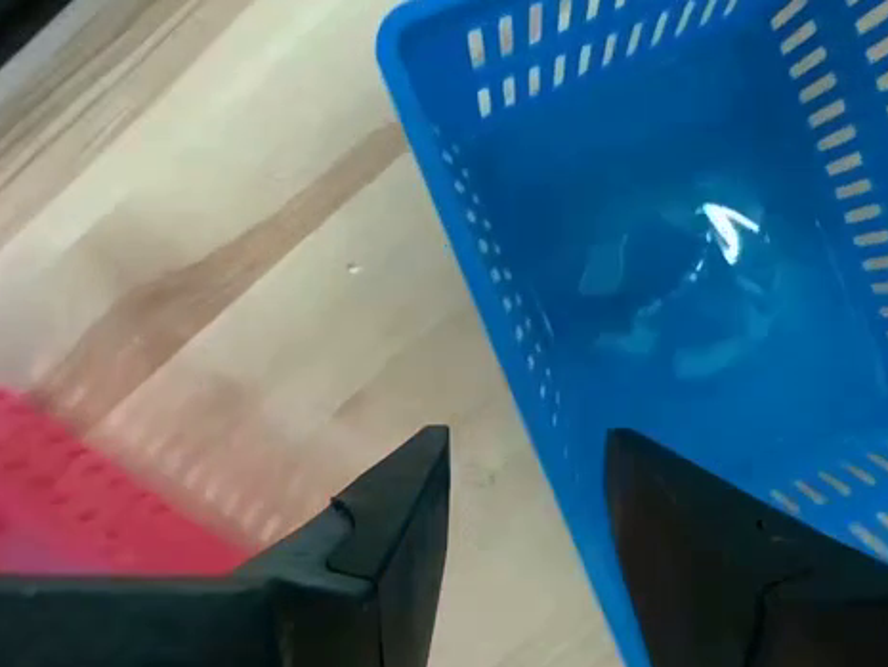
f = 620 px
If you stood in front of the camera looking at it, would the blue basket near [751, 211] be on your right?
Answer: no
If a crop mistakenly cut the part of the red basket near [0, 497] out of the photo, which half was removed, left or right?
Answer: left
